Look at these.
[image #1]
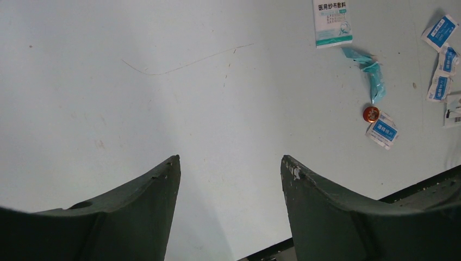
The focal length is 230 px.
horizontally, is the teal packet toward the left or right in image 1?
Right.

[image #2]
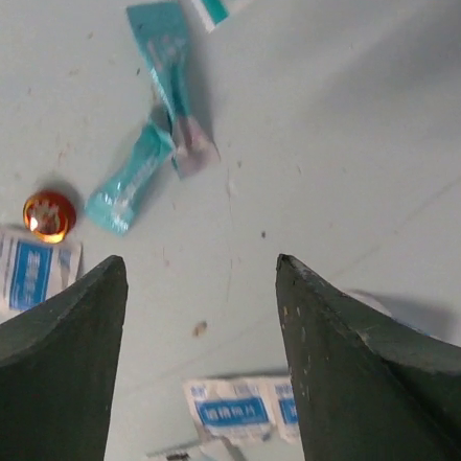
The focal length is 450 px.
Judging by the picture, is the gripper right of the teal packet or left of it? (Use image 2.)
Right.

